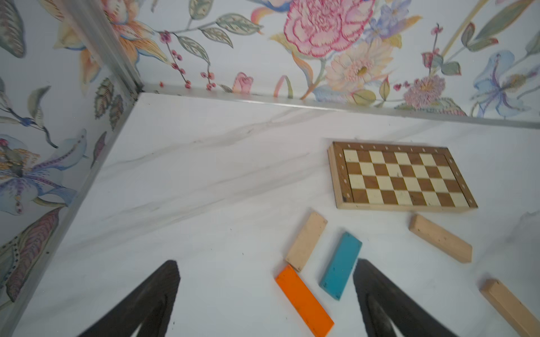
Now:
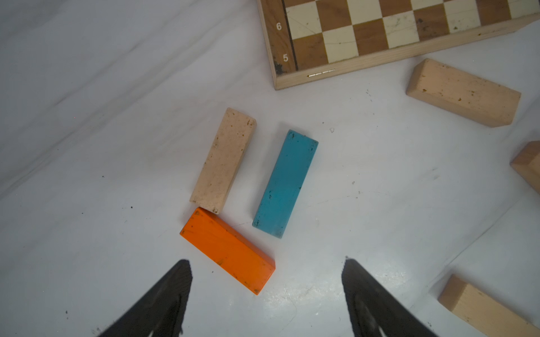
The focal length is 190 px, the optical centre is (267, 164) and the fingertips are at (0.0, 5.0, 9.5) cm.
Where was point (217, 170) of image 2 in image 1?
[303, 244]
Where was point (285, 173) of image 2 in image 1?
[344, 256]
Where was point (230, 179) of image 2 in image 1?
[309, 252]
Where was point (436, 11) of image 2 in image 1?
[418, 194]
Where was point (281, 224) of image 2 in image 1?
[340, 290]
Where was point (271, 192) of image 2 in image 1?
[334, 266]
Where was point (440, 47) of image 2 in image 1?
[423, 210]
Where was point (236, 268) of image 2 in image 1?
[308, 316]
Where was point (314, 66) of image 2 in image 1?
[362, 203]
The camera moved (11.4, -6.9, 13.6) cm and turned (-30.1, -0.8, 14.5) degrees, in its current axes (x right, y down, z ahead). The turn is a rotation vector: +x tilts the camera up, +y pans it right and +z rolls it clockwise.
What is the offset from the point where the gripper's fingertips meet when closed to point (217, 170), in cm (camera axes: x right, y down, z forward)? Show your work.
Same point in image 1: (303, 244)
Lens distortion: small
Corrected for the turn = (303, 244) rotated by (30.1, 0.8, -14.5) degrees = (309, 130)
Shift in x = 309 - 217 = 92 px
Pixels from centre = 309 - 267 = 42 px
Depth = (focal length * move right - pixels from centre * move ahead) / shift = (190 * 11.4 - 42 * 13.6) / 92 = (2166 - 571.2) / 92 = 1594.8 / 92 = 17.3 cm
Right of the camera = (x - centre x) * depth / focal length = (217 - 267) * 17.3 / 190 = -4.6 cm
Down from the camera = (y - centre y) * depth / focal length = (170 - 164) * 17.3 / 190 = 0.5 cm
Offset = (right, down, depth) - fingertips = (-4.6, 0.5, 17.3) - (0.0, 5.0, 9.5) = (-4.6, -4.5, 7.8) cm
Is that point where the fingertips would close? no
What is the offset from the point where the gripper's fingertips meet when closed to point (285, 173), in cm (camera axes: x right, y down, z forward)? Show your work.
Same point in image 1: (344, 256)
Lens distortion: small
Corrected for the turn = (344, 256) rotated by (30.1, 0.8, -14.5) degrees = (348, 131)
Shift in x = 348 - 285 = 63 px
Pixels from centre = 348 - 267 = 81 px
Depth = (focal length * move right - pixels from centre * move ahead) / shift = (190 * 11.4 - 81 * 13.6) / 63 = (2166 - 1101.6) / 63 = 1064.4 / 63 = 16.9 cm
Right of the camera = (x - centre x) * depth / focal length = (285 - 267) * 16.9 / 190 = 1.6 cm
Down from the camera = (y - centre y) * depth / focal length = (173 - 164) * 16.9 / 190 = 0.8 cm
Offset = (right, down, depth) - fingertips = (1.6, 0.8, 16.9) - (0.0, 5.0, 9.5) = (1.6, -4.2, 7.4) cm
Is that point where the fingertips would close? no
